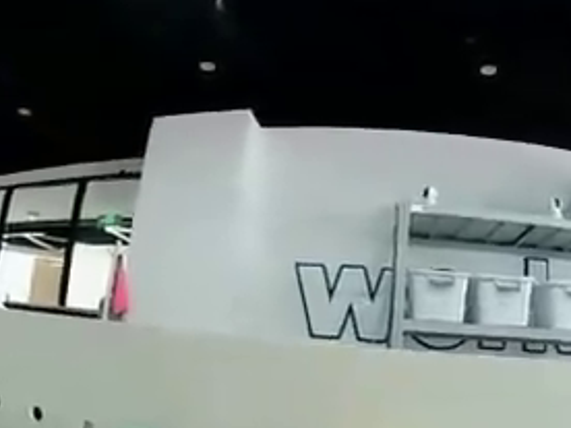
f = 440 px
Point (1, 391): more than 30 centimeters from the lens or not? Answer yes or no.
No
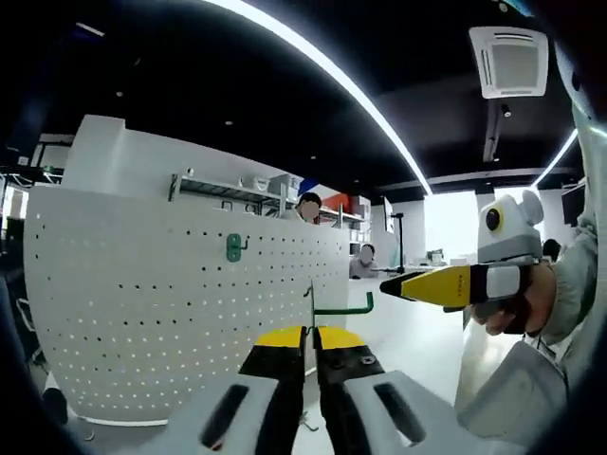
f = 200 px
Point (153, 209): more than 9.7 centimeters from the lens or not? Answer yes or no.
Yes
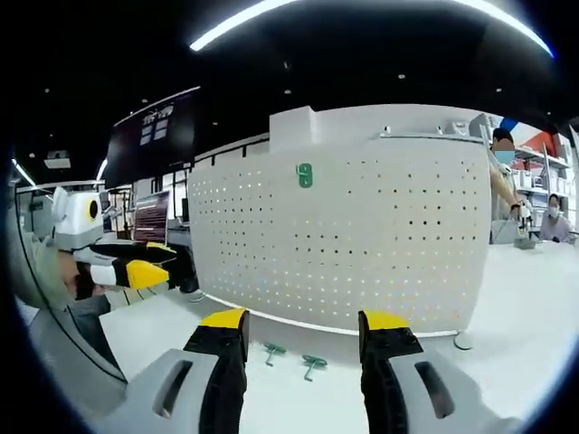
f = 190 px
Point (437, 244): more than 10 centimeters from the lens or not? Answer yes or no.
Yes
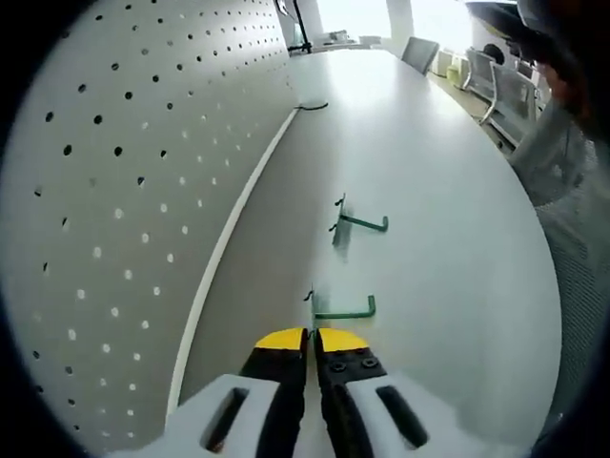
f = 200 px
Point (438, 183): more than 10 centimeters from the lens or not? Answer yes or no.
Yes
